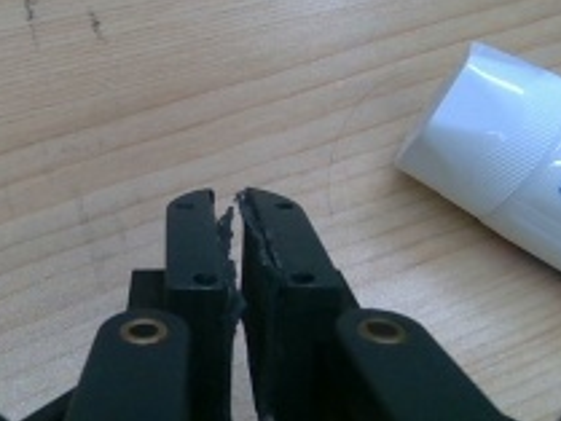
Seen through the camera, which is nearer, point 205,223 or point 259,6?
point 205,223

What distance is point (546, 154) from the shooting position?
140 mm

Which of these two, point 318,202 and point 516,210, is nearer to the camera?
point 516,210

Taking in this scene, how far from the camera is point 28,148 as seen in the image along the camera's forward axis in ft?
0.531

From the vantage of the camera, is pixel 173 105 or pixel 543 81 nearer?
pixel 543 81

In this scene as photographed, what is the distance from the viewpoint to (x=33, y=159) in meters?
0.160

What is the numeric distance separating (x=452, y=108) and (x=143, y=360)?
0.340 ft

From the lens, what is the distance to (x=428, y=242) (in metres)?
0.166

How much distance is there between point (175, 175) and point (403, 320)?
101 mm

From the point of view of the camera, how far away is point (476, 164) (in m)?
0.145

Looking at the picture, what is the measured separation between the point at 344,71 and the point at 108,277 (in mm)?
100

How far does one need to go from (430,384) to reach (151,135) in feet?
0.411

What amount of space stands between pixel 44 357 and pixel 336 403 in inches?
3.46

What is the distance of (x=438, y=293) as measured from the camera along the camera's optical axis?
0.521 ft

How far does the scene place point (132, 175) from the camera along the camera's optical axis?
16.3cm

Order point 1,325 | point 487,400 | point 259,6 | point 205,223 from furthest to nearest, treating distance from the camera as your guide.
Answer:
point 259,6
point 1,325
point 205,223
point 487,400

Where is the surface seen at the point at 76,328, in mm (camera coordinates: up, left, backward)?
(-30, 51, -139)

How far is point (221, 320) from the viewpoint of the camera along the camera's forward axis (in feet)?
0.253

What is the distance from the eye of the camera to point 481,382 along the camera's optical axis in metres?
0.149

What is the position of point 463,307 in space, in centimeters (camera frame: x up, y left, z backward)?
(-2.4, -4.5, -15.8)

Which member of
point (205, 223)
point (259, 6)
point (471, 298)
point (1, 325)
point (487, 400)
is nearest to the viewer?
point (487, 400)

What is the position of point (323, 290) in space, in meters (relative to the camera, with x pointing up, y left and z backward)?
(-0.010, -0.005, -0.078)
